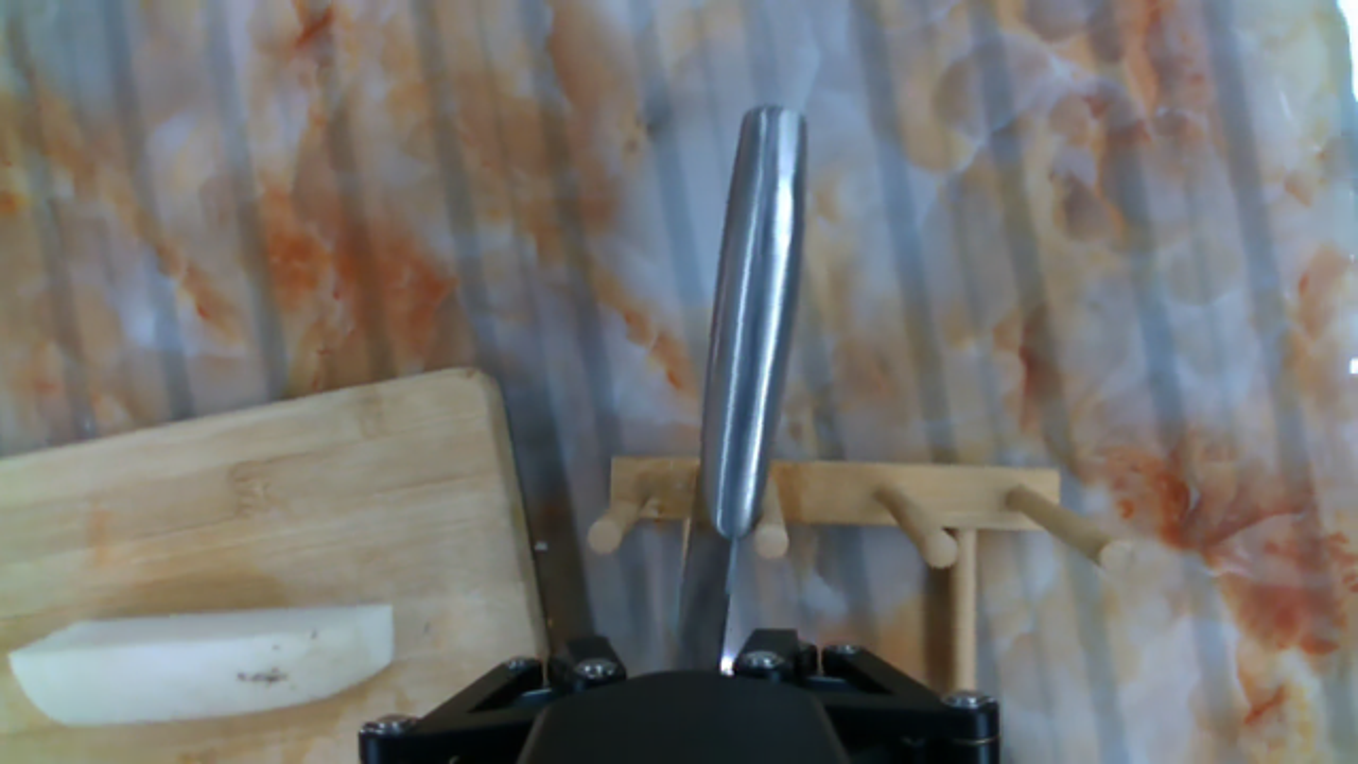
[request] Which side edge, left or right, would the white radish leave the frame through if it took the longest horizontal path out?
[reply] right
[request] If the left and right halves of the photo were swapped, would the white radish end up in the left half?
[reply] no
